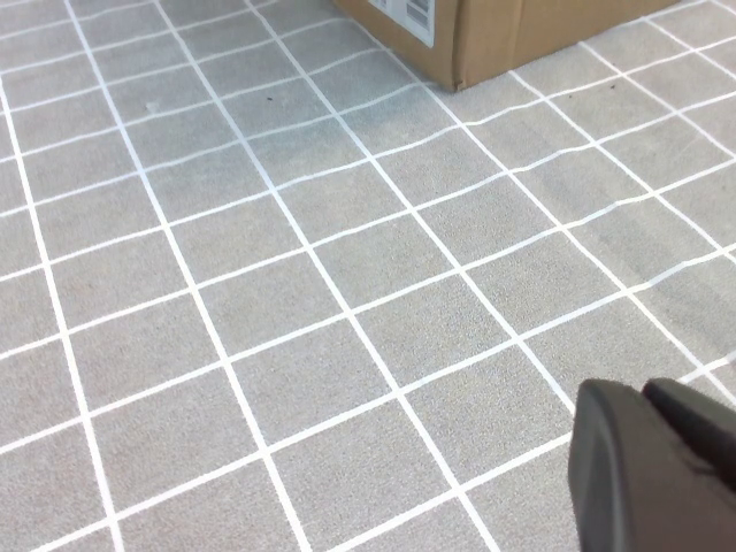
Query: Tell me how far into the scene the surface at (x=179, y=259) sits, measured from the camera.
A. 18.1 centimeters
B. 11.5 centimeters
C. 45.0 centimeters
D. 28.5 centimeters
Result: D.
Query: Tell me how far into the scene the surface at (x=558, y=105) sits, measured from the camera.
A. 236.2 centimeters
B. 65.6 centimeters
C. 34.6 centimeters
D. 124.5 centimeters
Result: C.
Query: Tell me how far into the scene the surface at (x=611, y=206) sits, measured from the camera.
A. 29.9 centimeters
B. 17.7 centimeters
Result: A.
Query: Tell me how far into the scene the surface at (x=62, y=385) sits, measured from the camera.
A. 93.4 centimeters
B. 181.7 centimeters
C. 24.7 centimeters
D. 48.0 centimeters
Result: C.
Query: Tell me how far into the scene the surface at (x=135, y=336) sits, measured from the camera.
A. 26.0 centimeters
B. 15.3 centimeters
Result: A.
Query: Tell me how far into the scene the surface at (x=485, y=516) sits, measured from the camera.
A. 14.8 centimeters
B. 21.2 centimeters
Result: B.
